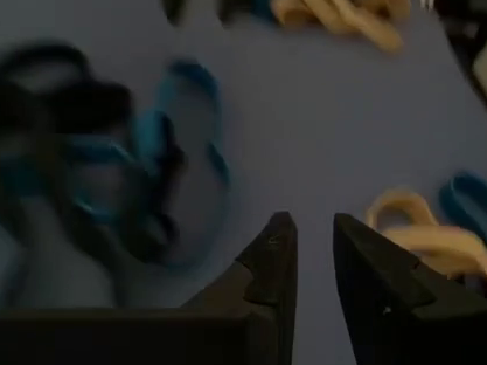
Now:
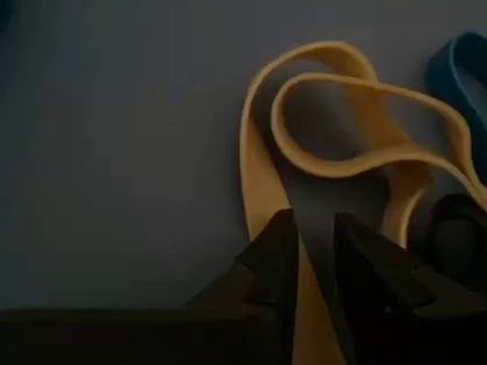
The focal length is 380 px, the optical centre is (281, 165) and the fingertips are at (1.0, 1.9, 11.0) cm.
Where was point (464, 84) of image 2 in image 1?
[461, 200]
